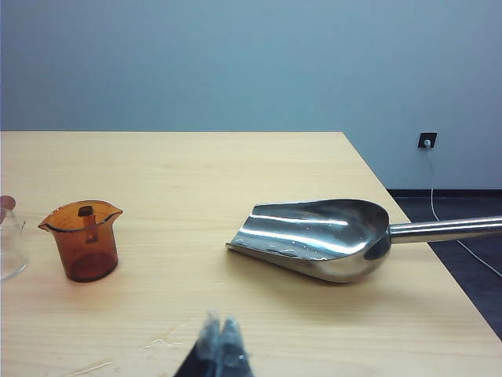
Report fingertip-to-steel scoop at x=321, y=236 range. Answer in a sentence.
Distance from the claw tips to the steel scoop is estimated at 31.6 centimetres.
